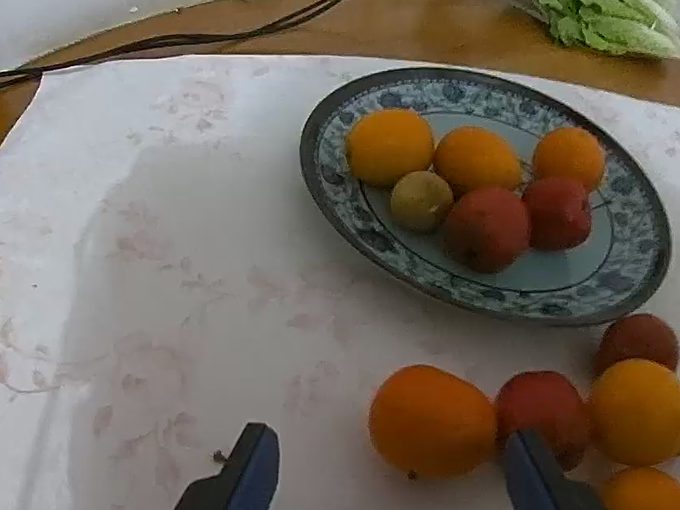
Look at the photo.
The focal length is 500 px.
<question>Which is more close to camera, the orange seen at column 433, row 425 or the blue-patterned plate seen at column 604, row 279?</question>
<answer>The orange is in front.</answer>
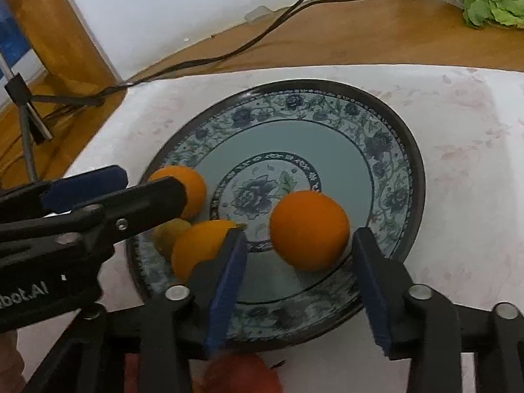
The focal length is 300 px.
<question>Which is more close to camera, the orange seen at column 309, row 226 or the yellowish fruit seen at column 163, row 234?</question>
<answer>The orange is in front.</answer>
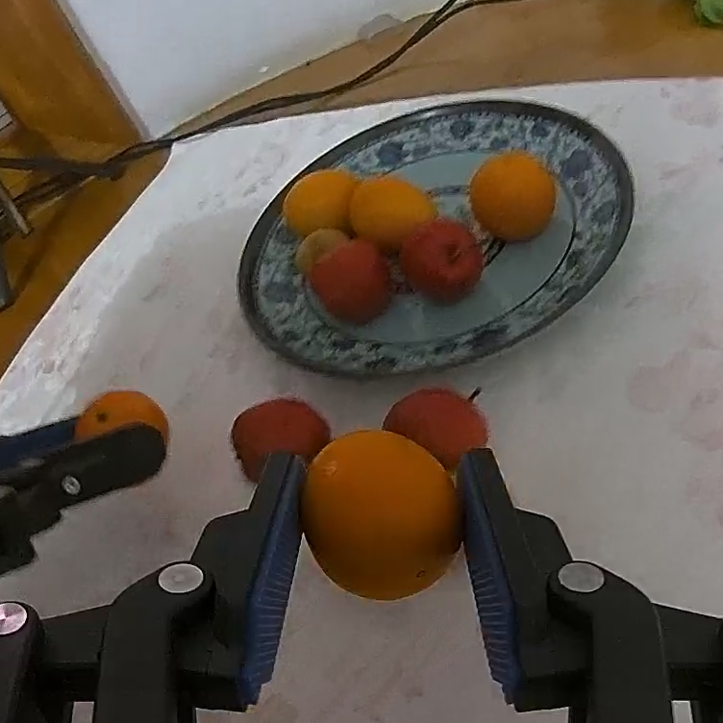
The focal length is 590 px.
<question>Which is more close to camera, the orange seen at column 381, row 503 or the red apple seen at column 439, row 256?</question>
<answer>The orange is in front.</answer>
